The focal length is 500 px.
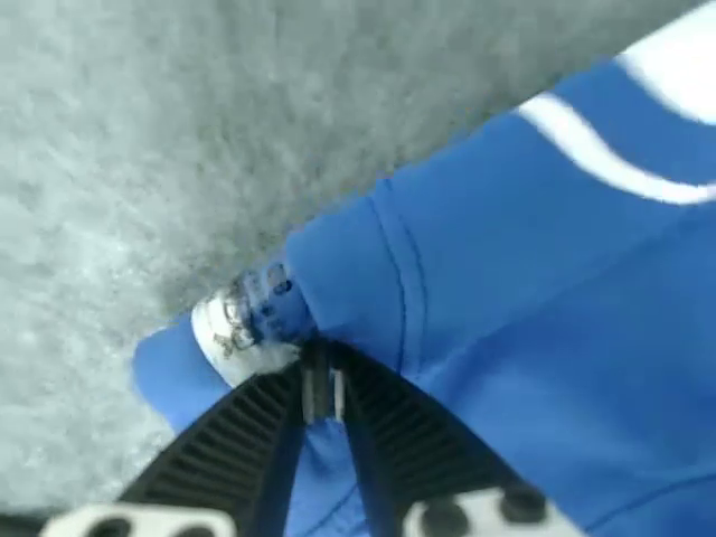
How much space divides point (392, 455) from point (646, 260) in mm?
67

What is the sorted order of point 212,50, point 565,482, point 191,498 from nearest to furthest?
point 191,498 → point 212,50 → point 565,482

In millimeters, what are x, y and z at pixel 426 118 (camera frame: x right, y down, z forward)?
(15, -32, 107)

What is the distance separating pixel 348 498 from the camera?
12.7cm

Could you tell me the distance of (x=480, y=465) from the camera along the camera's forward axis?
87 mm

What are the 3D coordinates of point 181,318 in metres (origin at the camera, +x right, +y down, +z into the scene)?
(-0.041, 0.011, 0.119)

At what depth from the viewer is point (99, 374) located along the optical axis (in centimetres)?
12.7

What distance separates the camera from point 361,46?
10.3 cm

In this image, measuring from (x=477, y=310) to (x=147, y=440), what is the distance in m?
0.092

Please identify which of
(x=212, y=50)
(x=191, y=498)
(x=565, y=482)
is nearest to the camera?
(x=191, y=498)

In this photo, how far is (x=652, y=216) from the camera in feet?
0.339

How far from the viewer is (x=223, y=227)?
0.377ft

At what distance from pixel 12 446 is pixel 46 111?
0.089m

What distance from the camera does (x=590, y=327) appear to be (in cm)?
11.3

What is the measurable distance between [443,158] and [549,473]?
81 millimetres

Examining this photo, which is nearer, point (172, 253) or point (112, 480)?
point (172, 253)

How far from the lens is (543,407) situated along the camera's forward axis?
118 millimetres

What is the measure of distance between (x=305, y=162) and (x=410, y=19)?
0.035m

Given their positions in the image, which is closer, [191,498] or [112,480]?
[191,498]

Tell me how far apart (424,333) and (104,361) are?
0.079 meters

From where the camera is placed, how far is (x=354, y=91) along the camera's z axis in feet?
0.346

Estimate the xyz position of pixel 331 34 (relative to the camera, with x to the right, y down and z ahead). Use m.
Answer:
(-0.005, -0.047, 0.102)

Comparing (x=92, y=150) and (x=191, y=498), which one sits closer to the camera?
(x=191, y=498)
